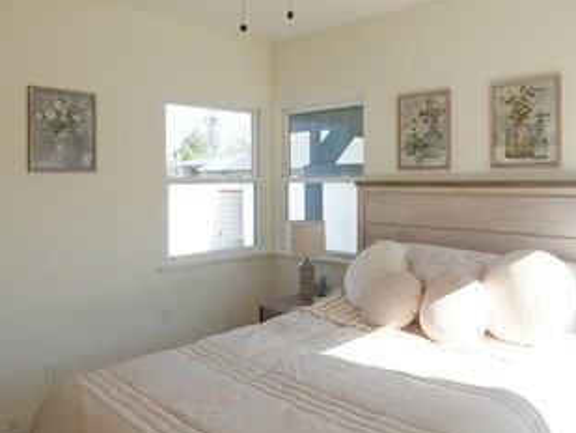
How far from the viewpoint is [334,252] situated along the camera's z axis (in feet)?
12.6

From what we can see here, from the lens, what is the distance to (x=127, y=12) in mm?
3327

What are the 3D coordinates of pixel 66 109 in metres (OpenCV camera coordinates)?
(-1.34, -0.67, 3.13)

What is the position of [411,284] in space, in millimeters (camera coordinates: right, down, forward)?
(641, 344, 2551)

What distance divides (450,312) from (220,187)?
2.28 meters

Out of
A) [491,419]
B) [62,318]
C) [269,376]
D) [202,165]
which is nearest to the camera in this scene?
[491,419]

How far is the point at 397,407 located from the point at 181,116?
2767mm

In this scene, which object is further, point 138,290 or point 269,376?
point 138,290

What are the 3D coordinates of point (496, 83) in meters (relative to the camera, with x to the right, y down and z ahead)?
(1.23, -0.78, 2.79)

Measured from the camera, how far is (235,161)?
4130 mm

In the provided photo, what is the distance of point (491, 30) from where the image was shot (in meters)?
2.78

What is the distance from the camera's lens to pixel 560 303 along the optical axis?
2173mm

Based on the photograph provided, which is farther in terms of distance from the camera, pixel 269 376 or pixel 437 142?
pixel 437 142

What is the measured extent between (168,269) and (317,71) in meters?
1.84

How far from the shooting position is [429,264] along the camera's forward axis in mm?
2714

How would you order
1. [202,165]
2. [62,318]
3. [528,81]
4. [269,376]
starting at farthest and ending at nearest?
[202,165], [62,318], [528,81], [269,376]

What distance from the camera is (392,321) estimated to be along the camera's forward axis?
250 centimetres

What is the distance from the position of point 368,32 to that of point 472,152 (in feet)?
3.82

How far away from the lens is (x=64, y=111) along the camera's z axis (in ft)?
10.3

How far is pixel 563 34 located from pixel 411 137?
1.07 m

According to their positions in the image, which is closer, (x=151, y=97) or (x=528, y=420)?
(x=528, y=420)

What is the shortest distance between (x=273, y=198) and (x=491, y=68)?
2.06m

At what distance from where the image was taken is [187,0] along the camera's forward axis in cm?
315
